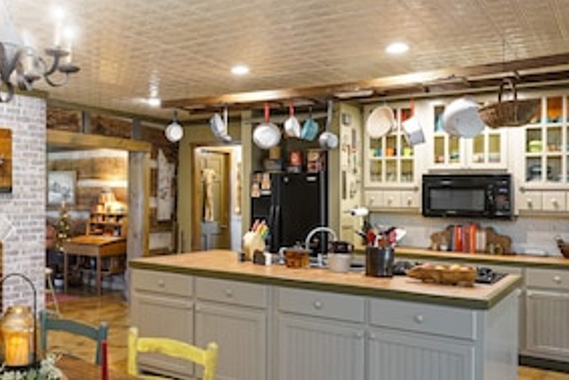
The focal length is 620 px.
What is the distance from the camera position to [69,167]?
9275 mm

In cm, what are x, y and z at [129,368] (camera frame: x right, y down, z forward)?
(-66, 76, 257)

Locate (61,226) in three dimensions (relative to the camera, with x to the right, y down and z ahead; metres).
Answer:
(-3.21, 0.53, 8.56)

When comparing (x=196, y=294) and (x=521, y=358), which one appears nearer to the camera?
(x=196, y=294)

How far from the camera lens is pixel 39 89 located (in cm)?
537

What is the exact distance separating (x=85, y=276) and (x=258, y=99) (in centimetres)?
503

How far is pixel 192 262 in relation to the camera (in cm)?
452

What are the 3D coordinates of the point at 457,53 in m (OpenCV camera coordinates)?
(1.12, -0.92, 4.51)

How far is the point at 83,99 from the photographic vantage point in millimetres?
6061

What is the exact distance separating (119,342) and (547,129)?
4134 millimetres

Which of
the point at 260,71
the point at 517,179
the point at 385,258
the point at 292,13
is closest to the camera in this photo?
the point at 292,13

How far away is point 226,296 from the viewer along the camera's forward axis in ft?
13.6

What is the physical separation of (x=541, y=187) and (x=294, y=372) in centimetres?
305

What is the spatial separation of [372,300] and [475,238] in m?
2.73

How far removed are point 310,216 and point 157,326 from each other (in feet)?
7.95

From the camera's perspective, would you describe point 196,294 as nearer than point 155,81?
Yes

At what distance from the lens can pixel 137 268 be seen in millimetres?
4522

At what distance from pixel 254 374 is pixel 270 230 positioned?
2.73 meters

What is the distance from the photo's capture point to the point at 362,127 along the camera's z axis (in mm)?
6801

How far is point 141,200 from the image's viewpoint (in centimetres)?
743

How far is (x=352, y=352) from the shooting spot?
12.3 feet

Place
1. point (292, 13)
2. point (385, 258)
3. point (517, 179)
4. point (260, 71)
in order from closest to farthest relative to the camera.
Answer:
point (292, 13) < point (385, 258) < point (260, 71) < point (517, 179)

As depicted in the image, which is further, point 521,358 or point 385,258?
point 521,358
